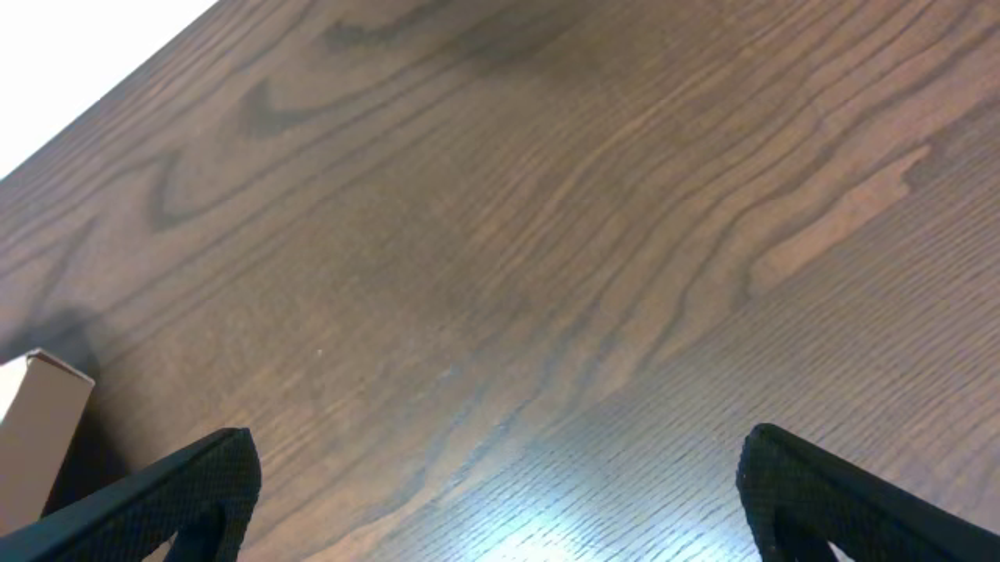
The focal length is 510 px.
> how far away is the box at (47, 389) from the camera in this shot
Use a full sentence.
In camera coordinates, the box has a depth of 30.5 cm.
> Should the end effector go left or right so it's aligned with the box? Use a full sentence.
The box is positioned to the gripper's left.
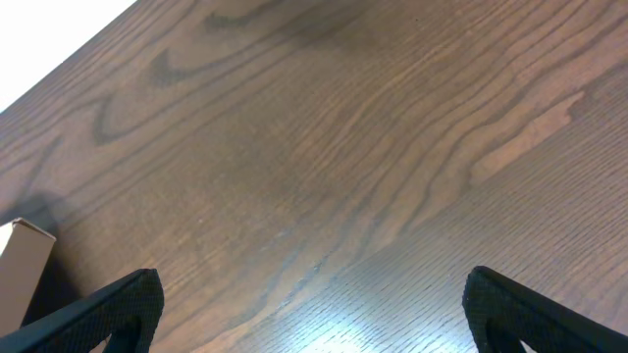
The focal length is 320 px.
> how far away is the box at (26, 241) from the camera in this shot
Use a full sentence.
In camera coordinates, the box has a depth of 30.3 cm.
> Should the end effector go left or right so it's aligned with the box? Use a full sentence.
The box is positioned to the gripper's left.
